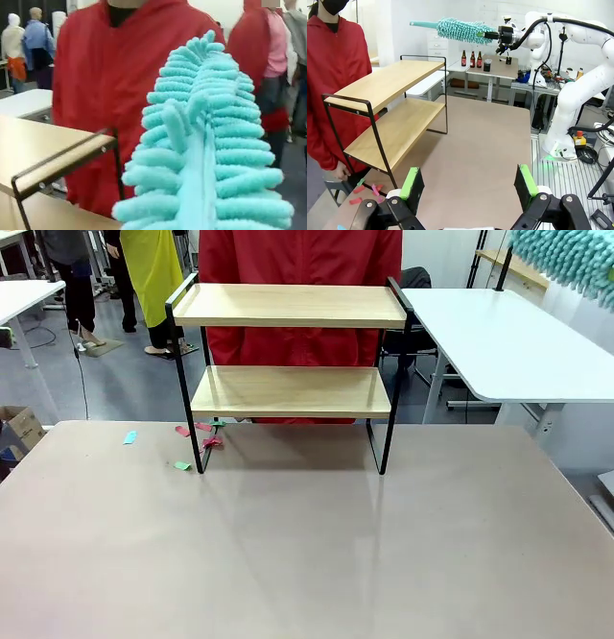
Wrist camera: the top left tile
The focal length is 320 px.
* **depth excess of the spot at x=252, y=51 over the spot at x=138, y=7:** 1.39 metres
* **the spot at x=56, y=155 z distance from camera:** 0.45 metres
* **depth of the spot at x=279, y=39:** 2.17 metres
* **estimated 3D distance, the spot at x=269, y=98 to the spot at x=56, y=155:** 2.06 metres
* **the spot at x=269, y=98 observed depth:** 2.24 metres
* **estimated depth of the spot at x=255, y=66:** 2.15 metres
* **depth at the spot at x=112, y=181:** 0.80 metres
